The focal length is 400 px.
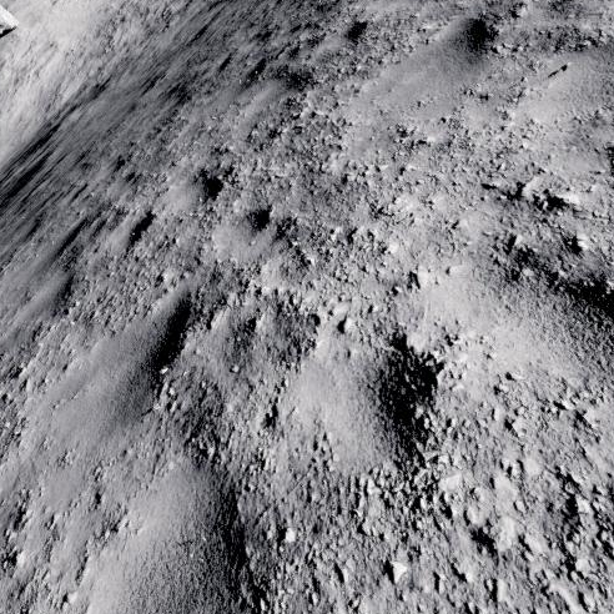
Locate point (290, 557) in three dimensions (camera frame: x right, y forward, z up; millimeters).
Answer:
(-75, 1721, -1123)

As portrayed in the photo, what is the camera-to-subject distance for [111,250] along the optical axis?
4930 millimetres

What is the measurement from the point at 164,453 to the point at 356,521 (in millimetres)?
1307

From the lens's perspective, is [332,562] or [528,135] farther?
[528,135]

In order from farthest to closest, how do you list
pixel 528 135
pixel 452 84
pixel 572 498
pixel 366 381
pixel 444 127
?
pixel 452 84, pixel 444 127, pixel 528 135, pixel 366 381, pixel 572 498

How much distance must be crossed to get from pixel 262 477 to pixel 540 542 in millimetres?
1253

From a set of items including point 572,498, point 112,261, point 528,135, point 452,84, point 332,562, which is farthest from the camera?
point 112,261

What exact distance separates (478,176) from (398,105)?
4.95 feet

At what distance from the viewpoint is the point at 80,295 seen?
14.7 feet

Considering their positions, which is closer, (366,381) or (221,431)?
(366,381)

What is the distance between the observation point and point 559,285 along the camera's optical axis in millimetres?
2055

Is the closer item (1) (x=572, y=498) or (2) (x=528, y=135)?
(1) (x=572, y=498)

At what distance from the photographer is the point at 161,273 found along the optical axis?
154 inches

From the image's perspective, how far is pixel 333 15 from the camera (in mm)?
6951

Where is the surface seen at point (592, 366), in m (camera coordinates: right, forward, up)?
(1.25, 1.74, -0.27)

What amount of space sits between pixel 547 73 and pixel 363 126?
152 centimetres

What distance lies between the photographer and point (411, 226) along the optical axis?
2783 millimetres

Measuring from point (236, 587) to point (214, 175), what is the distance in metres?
4.40

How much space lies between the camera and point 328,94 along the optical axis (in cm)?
489

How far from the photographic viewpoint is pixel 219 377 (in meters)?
2.63

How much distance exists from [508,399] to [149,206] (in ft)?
16.2

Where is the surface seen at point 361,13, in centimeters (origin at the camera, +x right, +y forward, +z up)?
(82, 632, 442)

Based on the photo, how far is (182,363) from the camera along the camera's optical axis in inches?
113
